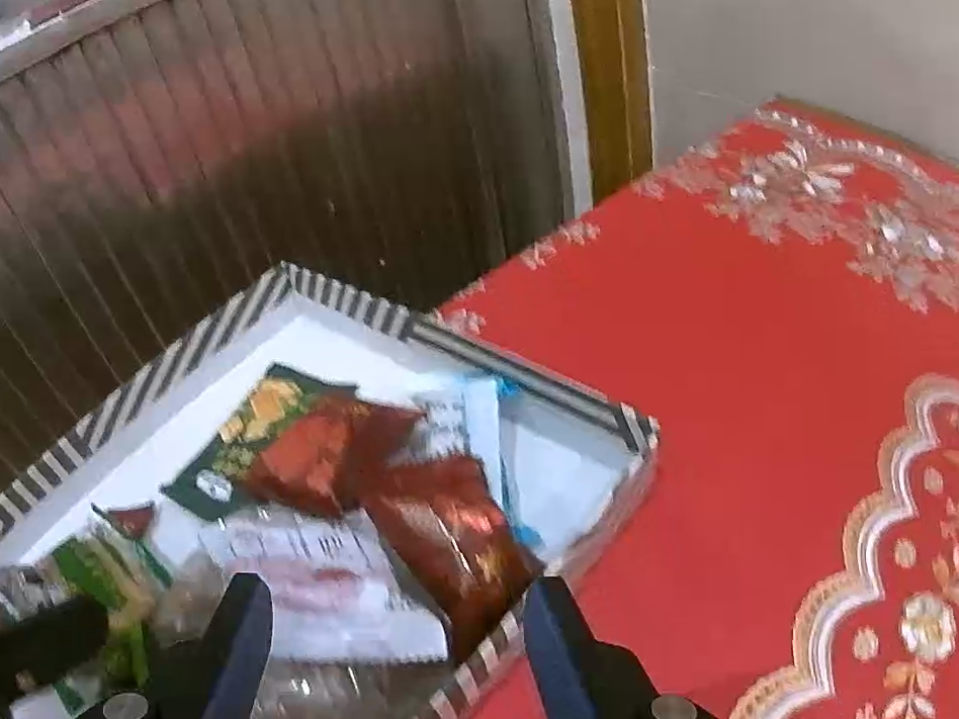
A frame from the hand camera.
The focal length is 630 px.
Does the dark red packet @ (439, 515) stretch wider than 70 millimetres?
nope
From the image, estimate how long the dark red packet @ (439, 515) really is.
The actual length of the dark red packet @ (439, 515) is close to 55 millimetres.
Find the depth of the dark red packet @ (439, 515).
From the lens, the dark red packet @ (439, 515) is about 186 millimetres away.
